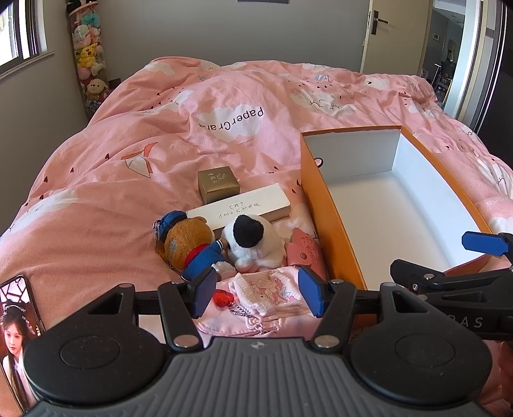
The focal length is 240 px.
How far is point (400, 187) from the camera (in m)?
0.43
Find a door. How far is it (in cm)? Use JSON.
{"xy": [374, 32], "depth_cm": 152.1}
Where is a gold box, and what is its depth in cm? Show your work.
Position in the image: (219, 184)
Endpoints: (198, 189), (235, 178)
Apparent size = sqrt((235 - 198)^2 + (189 - 178)^2) = 39 px
True size ≈ 6.5 cm
Depth = focal length * true size / apparent size = 240 * 6.5 / 39 = 40.0 cm
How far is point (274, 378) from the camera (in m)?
0.05
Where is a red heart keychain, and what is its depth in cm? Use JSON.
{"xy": [223, 298], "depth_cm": 18.7}
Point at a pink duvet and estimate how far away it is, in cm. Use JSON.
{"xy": [224, 106], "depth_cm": 58.4}
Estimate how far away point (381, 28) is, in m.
1.48
